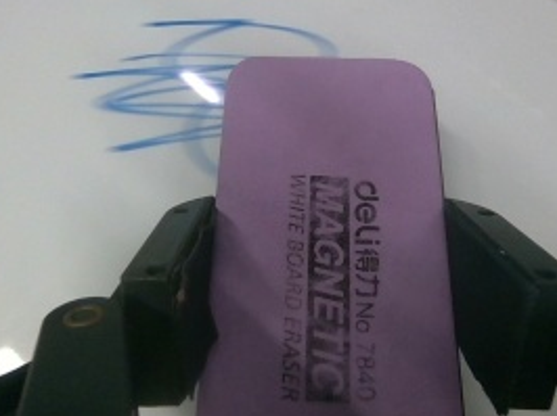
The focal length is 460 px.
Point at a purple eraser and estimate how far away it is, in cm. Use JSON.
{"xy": [329, 385], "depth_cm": 7.7}
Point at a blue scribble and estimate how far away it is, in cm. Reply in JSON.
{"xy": [153, 95], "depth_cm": 14.1}
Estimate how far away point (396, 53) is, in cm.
14.7
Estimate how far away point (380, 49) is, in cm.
14.7
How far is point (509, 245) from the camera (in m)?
0.073
